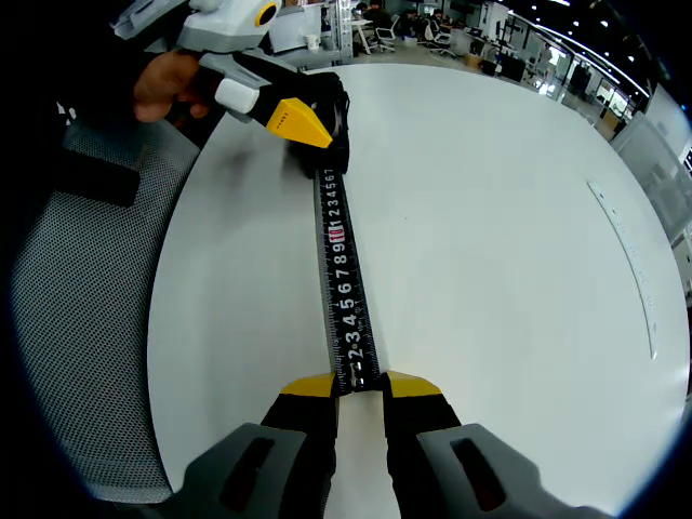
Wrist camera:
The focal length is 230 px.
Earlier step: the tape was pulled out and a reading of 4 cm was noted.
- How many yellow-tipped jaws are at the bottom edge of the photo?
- There are two yellow-tipped jaws at the bottom edge.
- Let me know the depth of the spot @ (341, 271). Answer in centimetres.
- Its depth is about 14.1 cm.
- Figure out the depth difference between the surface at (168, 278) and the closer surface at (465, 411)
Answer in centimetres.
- 5.2 cm more distance.
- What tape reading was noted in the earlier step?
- 4 cm
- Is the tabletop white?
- Yes, the tabletop is white.
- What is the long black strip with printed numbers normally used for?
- It is normally used for measuring lengths.
